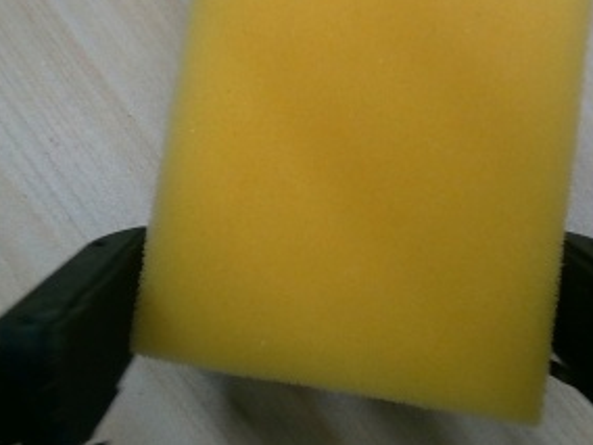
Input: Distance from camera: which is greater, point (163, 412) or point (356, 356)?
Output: point (163, 412)
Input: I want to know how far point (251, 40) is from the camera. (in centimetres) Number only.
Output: 7.6
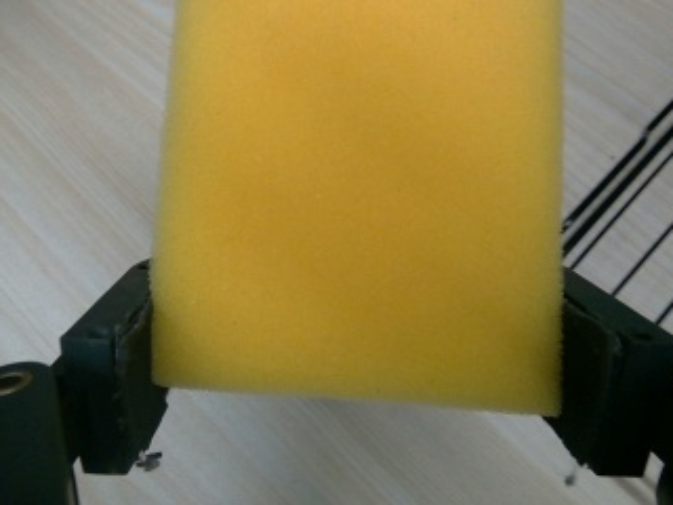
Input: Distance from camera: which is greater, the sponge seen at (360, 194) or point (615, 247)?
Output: point (615, 247)
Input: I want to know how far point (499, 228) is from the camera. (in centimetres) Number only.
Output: 7.5
